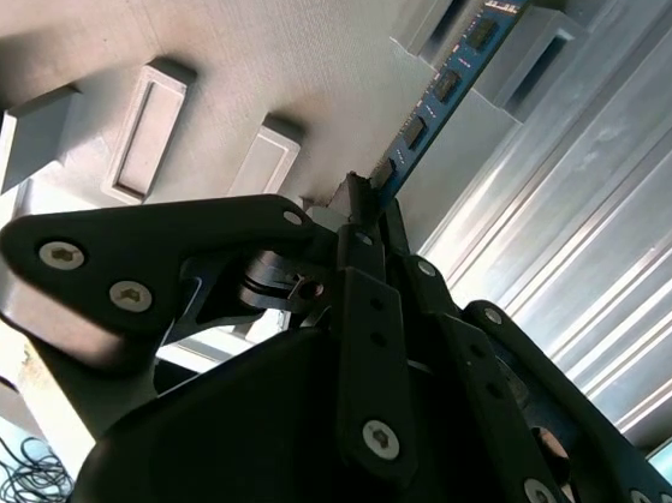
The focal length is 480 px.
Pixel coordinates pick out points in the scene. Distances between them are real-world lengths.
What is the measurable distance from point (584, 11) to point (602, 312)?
6.02 inches

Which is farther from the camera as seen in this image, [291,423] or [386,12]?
[386,12]

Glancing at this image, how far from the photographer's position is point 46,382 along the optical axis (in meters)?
0.073

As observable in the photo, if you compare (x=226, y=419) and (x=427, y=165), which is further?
(x=427, y=165)

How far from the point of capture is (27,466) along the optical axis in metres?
1.472

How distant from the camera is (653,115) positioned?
198 millimetres

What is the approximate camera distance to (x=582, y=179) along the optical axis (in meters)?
0.213

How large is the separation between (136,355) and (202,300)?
0.108ft

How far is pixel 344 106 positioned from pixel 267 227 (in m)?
0.097

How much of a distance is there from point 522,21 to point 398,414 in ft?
0.512

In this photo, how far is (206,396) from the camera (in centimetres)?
7.0

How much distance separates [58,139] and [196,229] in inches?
5.25

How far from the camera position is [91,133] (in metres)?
0.195

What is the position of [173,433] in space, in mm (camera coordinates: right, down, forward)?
(-21, 24, 62)

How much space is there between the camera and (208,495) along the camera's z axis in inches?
2.28

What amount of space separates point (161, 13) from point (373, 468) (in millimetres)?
173

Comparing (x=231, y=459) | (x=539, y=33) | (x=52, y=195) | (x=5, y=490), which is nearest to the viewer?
(x=231, y=459)

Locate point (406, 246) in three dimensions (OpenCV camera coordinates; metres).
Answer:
(0.021, -0.001, 0.141)

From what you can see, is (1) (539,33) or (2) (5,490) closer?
(1) (539,33)

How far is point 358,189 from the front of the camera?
0.512 feet

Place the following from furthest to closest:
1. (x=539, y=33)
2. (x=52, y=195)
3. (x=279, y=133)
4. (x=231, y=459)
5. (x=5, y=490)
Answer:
(x=5, y=490) > (x=52, y=195) > (x=279, y=133) > (x=539, y=33) > (x=231, y=459)

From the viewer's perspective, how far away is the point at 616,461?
90 mm

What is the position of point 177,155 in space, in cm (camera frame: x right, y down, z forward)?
(-6.7, -4.1, 20.0)
